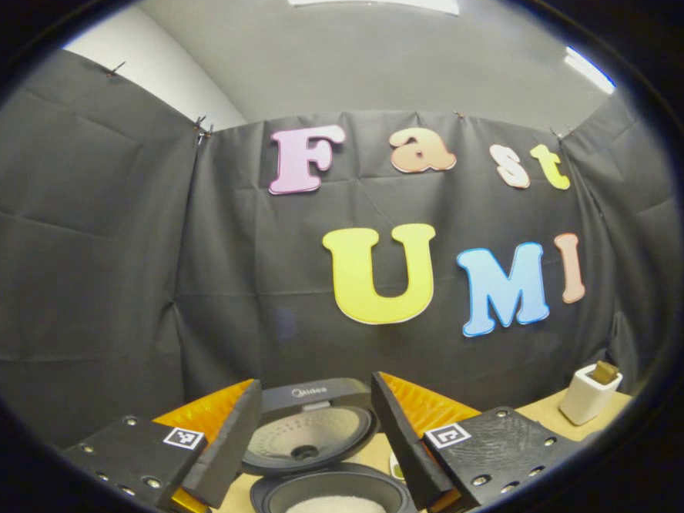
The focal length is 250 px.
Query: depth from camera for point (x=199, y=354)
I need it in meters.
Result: Looks like 0.680 meters.
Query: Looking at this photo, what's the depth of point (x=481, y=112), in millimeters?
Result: Roughly 2204 millimeters.
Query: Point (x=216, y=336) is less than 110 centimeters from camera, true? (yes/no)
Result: Yes
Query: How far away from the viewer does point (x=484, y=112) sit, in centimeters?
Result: I'd estimate 220.2 centimeters.
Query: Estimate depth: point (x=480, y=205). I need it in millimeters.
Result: Looks like 790 millimeters.
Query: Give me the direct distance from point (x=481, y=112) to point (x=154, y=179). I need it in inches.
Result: Close to 133.6 inches.
